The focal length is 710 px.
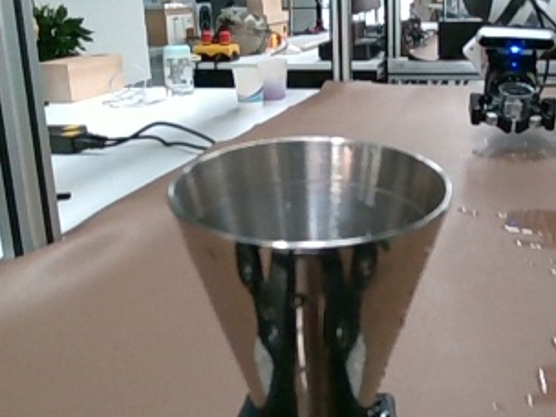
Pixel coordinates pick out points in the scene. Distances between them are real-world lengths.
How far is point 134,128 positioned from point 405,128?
516mm

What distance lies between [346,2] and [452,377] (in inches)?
54.63

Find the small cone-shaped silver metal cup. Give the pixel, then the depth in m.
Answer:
(306,275), 0.103 m

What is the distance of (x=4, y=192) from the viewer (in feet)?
2.178

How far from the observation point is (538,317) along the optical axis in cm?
51.8

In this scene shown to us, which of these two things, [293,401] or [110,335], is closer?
[293,401]

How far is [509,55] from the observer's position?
3.368ft

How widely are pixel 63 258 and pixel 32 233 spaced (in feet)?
0.123

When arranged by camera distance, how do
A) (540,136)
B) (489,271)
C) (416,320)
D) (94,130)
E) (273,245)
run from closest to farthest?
(273,245), (416,320), (489,271), (540,136), (94,130)

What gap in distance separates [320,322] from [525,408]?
349 millimetres

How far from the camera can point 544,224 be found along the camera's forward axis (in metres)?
0.714

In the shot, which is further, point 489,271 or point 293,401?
point 489,271

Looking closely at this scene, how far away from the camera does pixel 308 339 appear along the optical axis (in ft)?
0.360

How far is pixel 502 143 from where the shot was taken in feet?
3.541

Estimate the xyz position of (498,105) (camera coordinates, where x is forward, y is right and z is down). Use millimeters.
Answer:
(1036, 333, -156)

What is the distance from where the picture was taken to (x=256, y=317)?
110 mm

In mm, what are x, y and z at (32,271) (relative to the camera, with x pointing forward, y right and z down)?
(646, -211, 54)

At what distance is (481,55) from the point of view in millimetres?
1058
